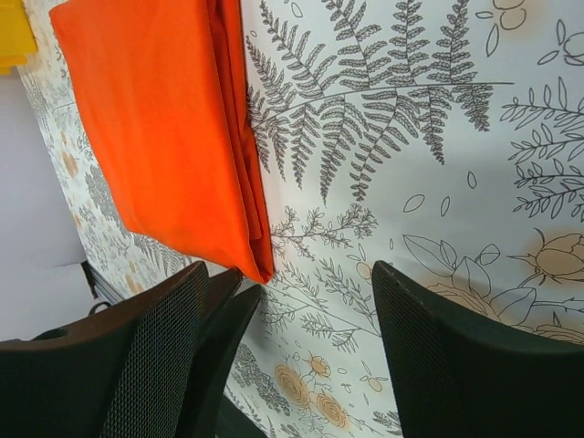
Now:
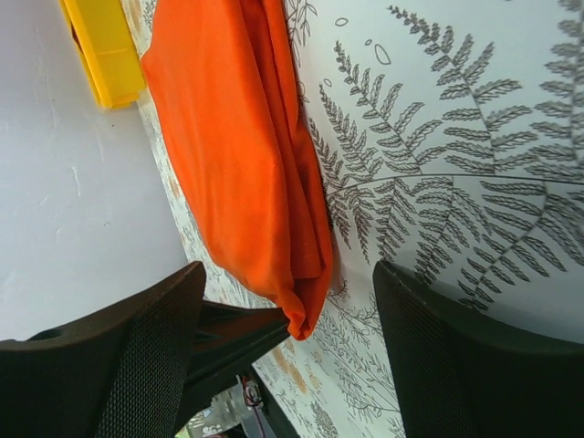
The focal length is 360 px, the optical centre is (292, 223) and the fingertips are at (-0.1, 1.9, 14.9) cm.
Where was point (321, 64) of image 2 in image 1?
[249, 19]
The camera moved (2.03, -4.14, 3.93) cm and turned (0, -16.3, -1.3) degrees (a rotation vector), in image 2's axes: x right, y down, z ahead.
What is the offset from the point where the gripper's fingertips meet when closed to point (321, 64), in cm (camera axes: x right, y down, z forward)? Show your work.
Match in image 1: (249, 19)
Lens distortion: small
Without the rotation = (249, 19) rotated by (0, 16.3, 1.3) degrees = (357, 17)
Disparity in y = 17 - 64 = -47 px
Pixels from centre = 17 - 223 = -206 px
Depth = (focal length * move down - pixels from centre * move ahead) / disparity = (360 * (-4.14) - (-206) * 3.93) / (-47) = (-1490.4 - (-809.58)) / (-47) = -680.82 / (-47) = 14.5 cm
Right of the camera = (x - centre x) * depth / focal length = (321 - 292) * 14.5 / 360 = 1.2 cm
Down from the camera = (y - centre y) * depth / focal length = (64 - 223) * 14.5 / 360 = -6.4 cm
From the fingertips = (right, down, depth) - fingertips = (1.2, -6.4, 14.5) - (-0.1, 1.9, 14.9) = (1.3, -8.3, -0.4) cm
If I closed now, would that point be between the fingertips? no
